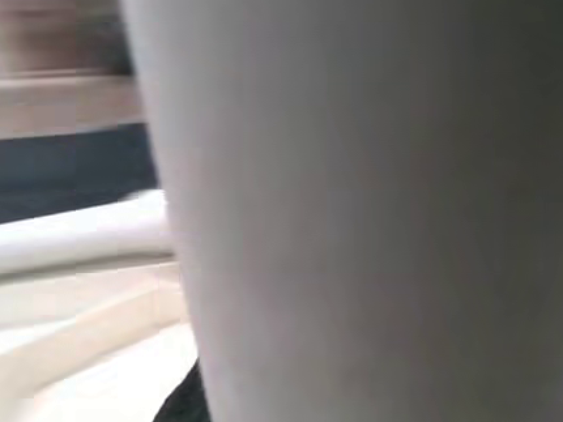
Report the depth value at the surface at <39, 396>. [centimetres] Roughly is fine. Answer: about 32 centimetres
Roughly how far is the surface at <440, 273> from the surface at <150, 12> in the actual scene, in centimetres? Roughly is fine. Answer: about 3 centimetres
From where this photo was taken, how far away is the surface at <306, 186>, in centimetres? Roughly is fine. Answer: about 4 centimetres
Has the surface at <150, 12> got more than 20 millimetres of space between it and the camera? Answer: yes
